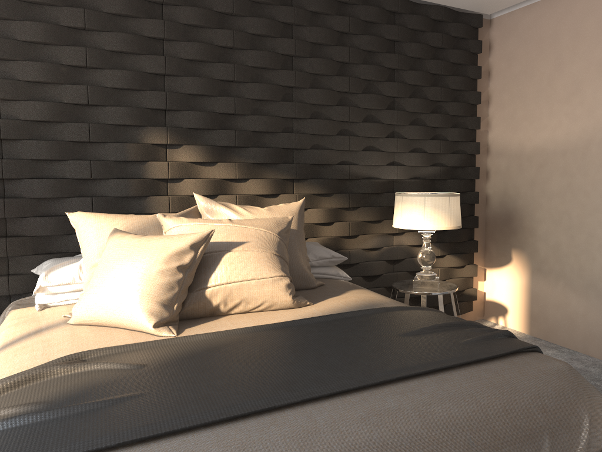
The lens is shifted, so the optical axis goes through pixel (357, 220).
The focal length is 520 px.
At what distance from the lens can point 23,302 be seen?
2578 mm

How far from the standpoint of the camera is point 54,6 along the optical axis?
2.69 m

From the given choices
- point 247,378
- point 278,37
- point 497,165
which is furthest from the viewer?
point 497,165

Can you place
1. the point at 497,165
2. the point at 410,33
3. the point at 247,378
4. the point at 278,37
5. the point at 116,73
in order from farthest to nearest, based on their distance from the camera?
1. the point at 497,165
2. the point at 410,33
3. the point at 278,37
4. the point at 116,73
5. the point at 247,378

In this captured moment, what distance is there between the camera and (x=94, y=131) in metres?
2.80

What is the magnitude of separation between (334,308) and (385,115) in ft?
6.05

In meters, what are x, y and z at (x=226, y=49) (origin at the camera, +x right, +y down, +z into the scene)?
(-0.80, -1.04, 3.15)

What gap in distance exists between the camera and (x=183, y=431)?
49.5 inches

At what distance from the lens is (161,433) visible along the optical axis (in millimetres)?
1219

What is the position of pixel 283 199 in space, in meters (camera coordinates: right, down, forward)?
(-0.49, -0.14, 3.38)

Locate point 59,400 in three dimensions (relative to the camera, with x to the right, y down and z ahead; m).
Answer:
(-0.79, 0.47, 1.37)

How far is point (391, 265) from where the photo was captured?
387cm

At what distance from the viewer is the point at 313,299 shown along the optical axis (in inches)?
97.9

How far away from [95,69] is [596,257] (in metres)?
3.27

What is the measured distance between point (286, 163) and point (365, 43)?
3.38 ft

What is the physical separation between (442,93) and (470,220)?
1.03m

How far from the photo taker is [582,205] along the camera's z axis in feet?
11.6

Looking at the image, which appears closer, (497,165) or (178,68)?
(178,68)

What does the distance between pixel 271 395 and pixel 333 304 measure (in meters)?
1.00

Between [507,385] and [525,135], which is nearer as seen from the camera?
[507,385]

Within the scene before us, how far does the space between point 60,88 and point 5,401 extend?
188cm

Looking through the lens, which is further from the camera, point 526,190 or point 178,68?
point 526,190

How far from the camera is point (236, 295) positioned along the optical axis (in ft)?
7.14
